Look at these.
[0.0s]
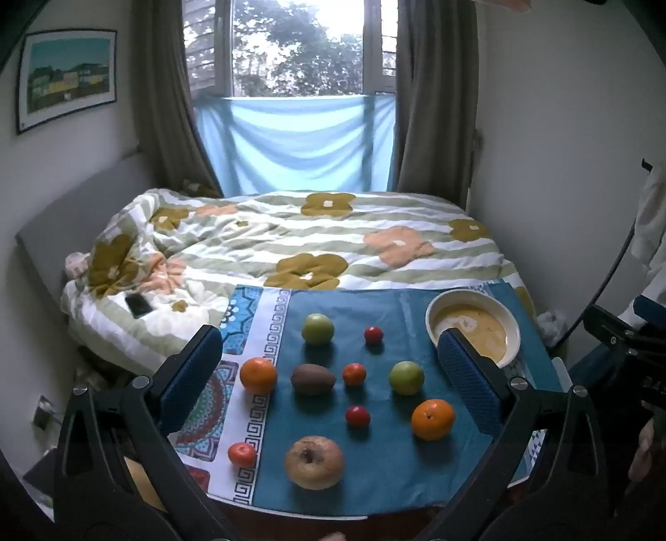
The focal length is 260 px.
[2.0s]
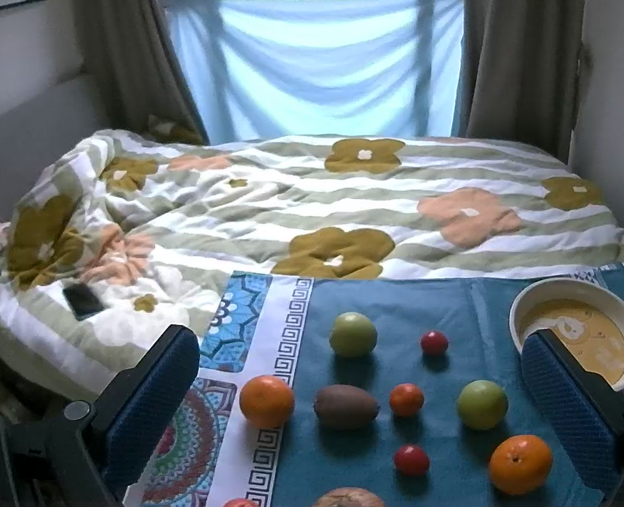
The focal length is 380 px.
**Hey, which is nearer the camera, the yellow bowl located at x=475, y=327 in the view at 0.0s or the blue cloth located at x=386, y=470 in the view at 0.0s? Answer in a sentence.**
The yellow bowl located at x=475, y=327 in the view at 0.0s and the blue cloth located at x=386, y=470 in the view at 0.0s differ in depth, and the closer of them is the blue cloth.

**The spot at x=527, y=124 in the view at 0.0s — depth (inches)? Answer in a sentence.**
Looking through the camera, the spot at x=527, y=124 in the view at 0.0s is about 32.2 in away.

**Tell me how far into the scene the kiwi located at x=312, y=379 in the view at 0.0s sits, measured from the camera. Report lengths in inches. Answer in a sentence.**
The photo places the kiwi located at x=312, y=379 in the view at 0.0s at a depth of 13.3 in.

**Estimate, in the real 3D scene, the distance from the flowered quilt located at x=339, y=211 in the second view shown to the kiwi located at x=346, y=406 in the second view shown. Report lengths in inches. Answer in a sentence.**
A straight line from the flowered quilt located at x=339, y=211 in the second view shown to the kiwi located at x=346, y=406 in the second view shown would be 29.3 in long.

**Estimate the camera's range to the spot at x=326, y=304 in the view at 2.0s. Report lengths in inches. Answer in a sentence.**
The range from the camera to the spot at x=326, y=304 in the view at 2.0s is 20.8 in.

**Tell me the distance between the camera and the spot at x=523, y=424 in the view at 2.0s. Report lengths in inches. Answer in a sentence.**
The estimated depth of the spot at x=523, y=424 in the view at 2.0s from the camera is 13.3 in.

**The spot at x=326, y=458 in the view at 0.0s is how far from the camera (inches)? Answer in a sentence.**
The estimated depth of the spot at x=326, y=458 in the view at 0.0s from the camera is 8.6 in.

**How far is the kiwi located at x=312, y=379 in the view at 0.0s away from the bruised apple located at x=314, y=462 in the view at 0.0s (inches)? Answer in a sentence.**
Between the kiwi located at x=312, y=379 in the view at 0.0s and the bruised apple located at x=314, y=462 in the view at 0.0s, the distance is 5.2 in.

